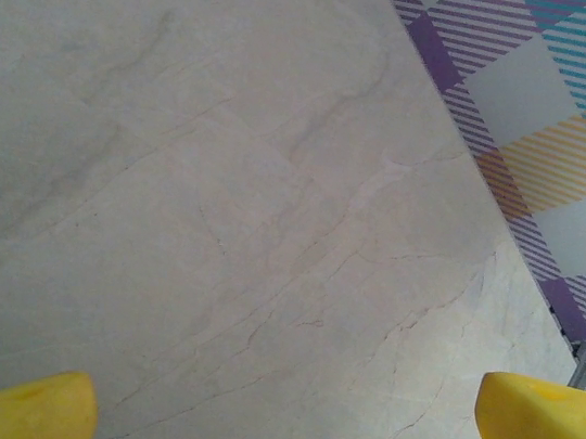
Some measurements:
which one closer to camera, the surface at <227, 291> or the surface at <310, 30>?
the surface at <227, 291>
What depth would a depth sensor at the camera report for the surface at <369, 176>?
35 centimetres
I want to know how far the surface at <138, 34> is from the surface at <227, 291>.
17 centimetres
what depth is the surface at <423, 116> at
41 centimetres
